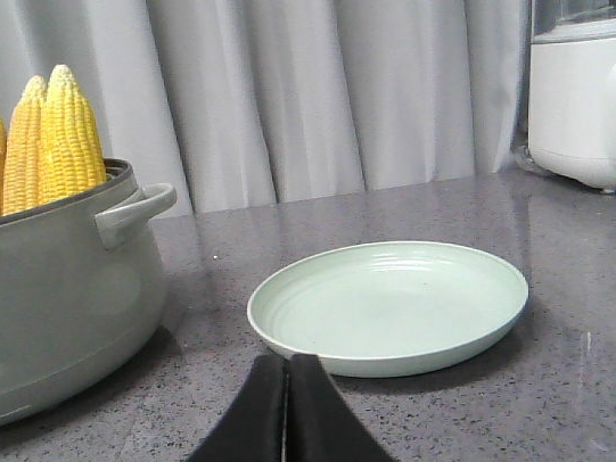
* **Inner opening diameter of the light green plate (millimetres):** 189 millimeters
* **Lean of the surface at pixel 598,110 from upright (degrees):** 0°
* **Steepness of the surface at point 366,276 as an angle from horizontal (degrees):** 14°
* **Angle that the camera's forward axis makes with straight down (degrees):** 73°
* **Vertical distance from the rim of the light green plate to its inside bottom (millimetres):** 23 millimeters
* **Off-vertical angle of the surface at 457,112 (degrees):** 2°
